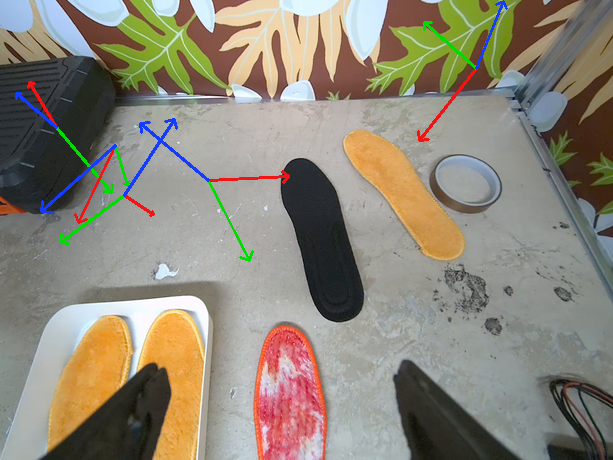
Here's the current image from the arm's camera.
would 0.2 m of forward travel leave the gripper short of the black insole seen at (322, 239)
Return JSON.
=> {"answer": true}
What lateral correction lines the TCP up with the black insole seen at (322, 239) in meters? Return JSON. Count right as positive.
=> {"right_m": 0.060}
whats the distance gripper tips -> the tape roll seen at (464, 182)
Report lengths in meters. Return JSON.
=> {"answer_m": 0.411}
